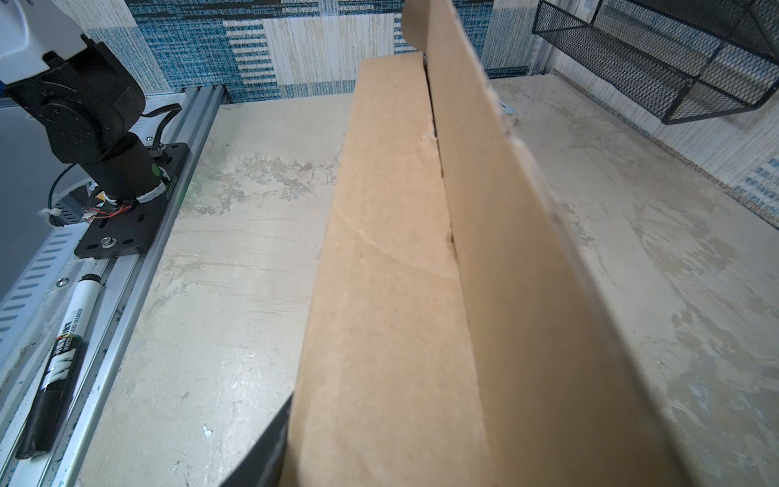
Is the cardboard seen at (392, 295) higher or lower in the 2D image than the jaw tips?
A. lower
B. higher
B
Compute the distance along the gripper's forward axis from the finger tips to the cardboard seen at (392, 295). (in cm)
0.8 cm
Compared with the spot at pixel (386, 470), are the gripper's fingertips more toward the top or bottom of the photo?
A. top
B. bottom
A
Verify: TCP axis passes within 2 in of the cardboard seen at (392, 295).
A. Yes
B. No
A
